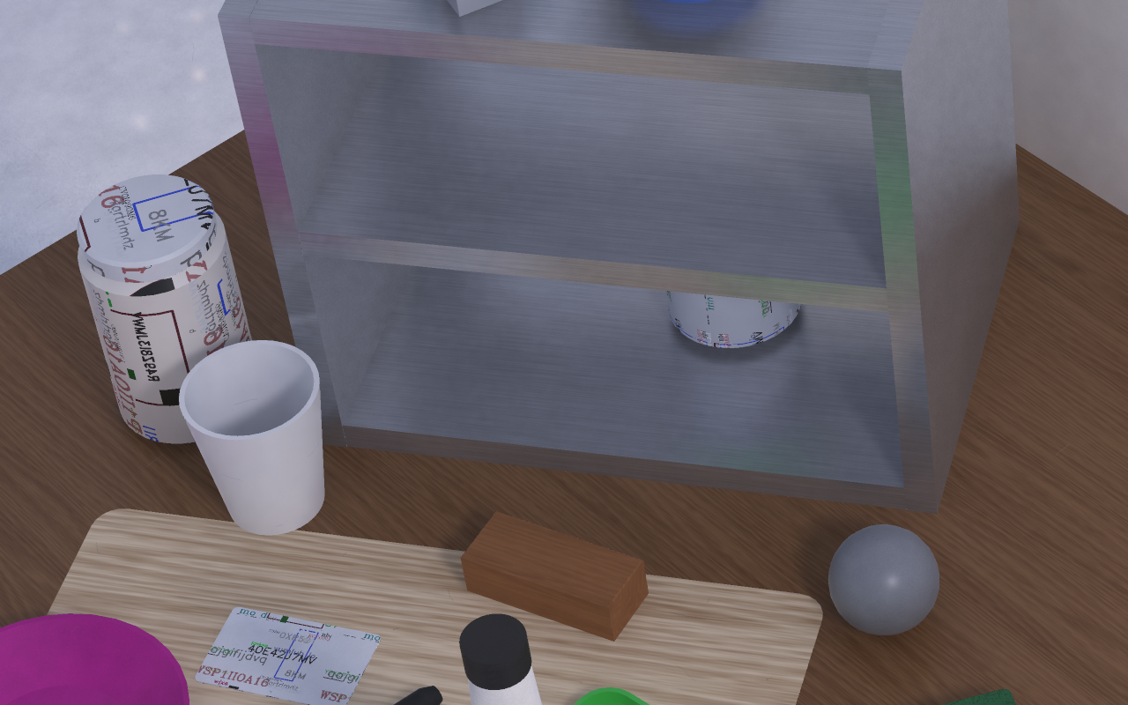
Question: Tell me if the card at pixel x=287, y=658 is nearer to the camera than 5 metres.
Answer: yes

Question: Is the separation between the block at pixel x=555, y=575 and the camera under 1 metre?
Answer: no

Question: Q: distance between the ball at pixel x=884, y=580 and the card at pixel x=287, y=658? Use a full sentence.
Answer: The direct distance between the ball at pixel x=884, y=580 and the card at pixel x=287, y=658 works out to 0.32 metres.

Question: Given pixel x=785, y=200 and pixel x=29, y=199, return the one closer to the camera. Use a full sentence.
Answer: Measured from the camera, the closer of pixel x=785, y=200 and pixel x=29, y=199 is pixel x=785, y=200.

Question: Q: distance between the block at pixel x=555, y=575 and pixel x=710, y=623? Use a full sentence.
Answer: The segment joining the block at pixel x=555, y=575 and pixel x=710, y=623 has a length of 0.08 metres.

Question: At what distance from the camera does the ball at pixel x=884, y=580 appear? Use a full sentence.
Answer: The camera is separated from the ball at pixel x=884, y=580 by 1.93 metres.

